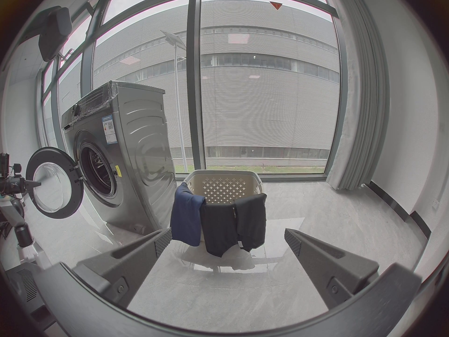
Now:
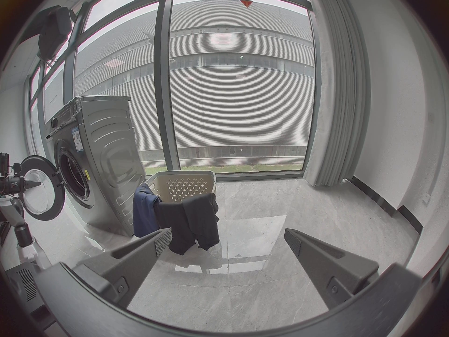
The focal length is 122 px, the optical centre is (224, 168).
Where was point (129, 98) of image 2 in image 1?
[163, 91]
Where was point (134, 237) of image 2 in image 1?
hidden
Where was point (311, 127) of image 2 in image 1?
[334, 131]
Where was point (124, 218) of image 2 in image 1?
[155, 218]
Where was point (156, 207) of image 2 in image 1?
[202, 208]
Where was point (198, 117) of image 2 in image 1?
[228, 116]
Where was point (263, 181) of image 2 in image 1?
[288, 183]
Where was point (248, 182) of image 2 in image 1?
[274, 183]
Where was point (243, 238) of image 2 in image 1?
[278, 238]
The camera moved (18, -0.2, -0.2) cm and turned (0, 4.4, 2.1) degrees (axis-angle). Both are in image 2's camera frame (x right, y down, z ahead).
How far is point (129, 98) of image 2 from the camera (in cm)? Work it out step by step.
Same point in image 1: (163, 91)
Lens distortion: too large to triangulate
Depth by eye ~ 59.4 cm
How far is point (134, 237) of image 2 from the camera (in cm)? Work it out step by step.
Same point in image 1: hidden, so can't triangulate
Depth by eye ~ 61.5 cm
